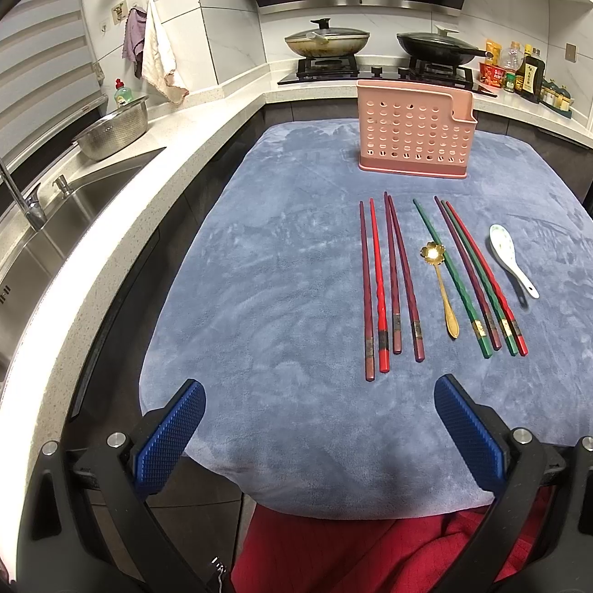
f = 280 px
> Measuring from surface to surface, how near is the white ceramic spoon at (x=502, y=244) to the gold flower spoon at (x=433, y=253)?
about 2.7 inches
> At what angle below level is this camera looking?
about 54°
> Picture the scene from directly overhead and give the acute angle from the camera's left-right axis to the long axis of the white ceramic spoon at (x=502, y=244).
about 81°
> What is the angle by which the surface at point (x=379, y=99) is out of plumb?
about 0°
